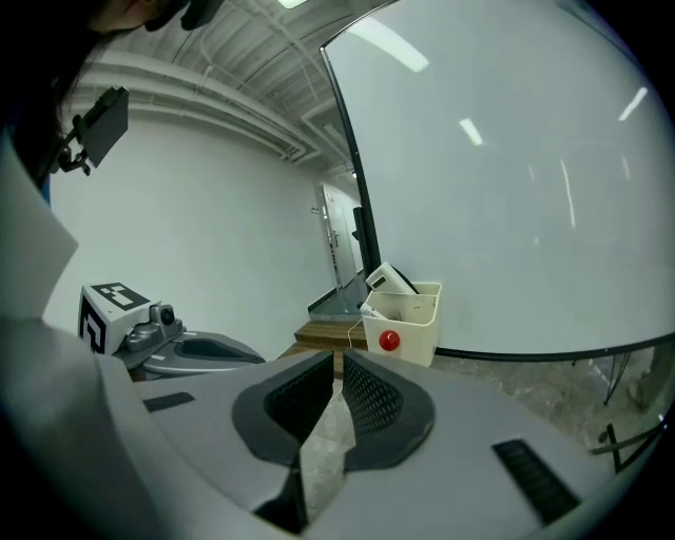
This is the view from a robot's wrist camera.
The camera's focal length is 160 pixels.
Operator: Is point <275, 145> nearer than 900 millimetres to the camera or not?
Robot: no
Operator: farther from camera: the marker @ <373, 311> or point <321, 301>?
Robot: point <321, 301>
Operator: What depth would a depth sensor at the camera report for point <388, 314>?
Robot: approximately 279 millimetres
